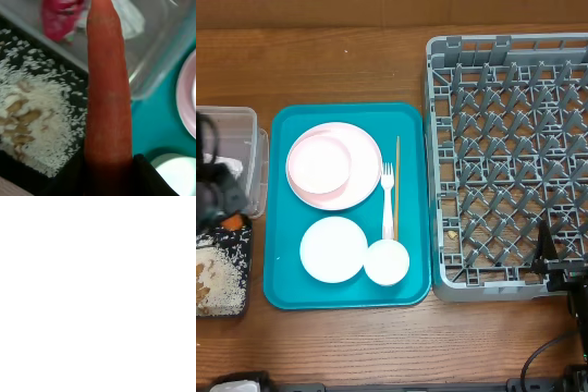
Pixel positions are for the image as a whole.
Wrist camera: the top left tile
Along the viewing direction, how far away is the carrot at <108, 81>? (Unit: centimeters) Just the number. 8.7
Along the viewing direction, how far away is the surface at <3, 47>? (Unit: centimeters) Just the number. 27.5
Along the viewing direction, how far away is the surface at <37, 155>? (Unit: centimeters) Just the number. 28.6
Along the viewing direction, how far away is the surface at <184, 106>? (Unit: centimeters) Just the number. 27.1
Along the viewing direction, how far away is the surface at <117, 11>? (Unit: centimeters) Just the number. 23.2
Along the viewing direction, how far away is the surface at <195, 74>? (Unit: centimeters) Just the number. 26.5
